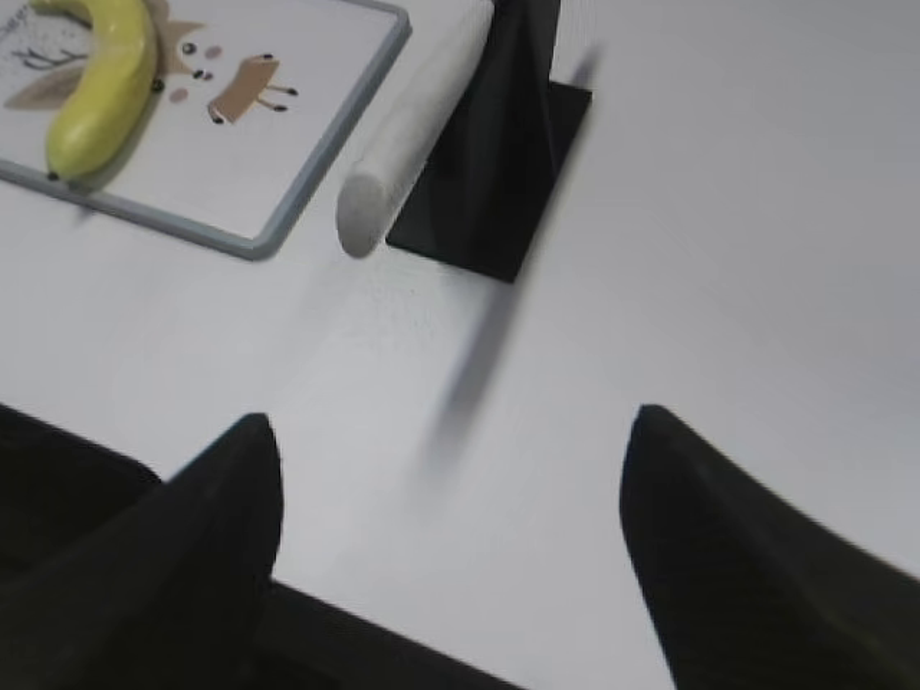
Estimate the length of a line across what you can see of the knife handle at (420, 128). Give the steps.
True size ≈ 2.1 cm
Edges: (388, 111), (438, 138)
Size in the image = √((438 - 388)² + (138 - 111)²) = 57 px
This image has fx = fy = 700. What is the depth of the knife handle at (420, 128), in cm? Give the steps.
Distance from the camera = focal length × true size / size in the image = 700 × 2.1 / 57 = 25.8 cm
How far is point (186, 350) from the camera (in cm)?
36.9
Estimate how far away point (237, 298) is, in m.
0.384
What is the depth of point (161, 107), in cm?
44.4
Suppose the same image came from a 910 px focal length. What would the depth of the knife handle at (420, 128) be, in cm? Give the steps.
Distance from the camera = focal length × true size / size in the image = 910 × 2.1 / 57 = 33.5 cm
